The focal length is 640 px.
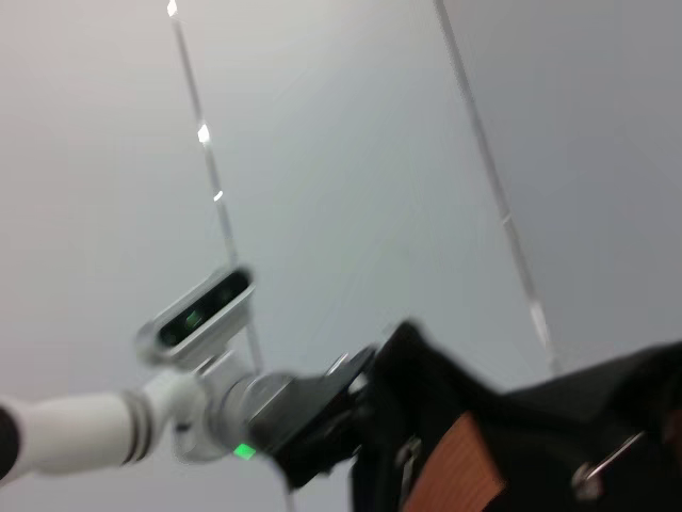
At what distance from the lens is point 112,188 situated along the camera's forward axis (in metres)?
0.855

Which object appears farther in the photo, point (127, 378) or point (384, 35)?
point (384, 35)

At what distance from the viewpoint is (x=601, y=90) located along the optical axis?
0.784 metres

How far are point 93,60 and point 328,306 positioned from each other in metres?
0.463

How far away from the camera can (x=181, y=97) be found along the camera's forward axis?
35.48 inches

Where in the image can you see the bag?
(554, 427)

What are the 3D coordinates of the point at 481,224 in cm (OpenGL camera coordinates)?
(19.9, 4.9, -96.3)

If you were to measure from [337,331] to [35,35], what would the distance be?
1.860 feet

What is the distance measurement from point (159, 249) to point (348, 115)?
332 mm

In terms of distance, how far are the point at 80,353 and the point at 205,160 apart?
0.979 feet

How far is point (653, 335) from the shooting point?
31.02 inches

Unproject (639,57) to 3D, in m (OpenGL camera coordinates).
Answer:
(0.328, 0.225, -0.731)

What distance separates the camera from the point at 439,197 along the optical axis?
0.956 metres

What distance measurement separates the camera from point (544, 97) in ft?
2.821

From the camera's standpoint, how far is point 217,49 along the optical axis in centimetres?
92.5

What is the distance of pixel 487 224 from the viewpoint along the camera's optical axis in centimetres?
96.5
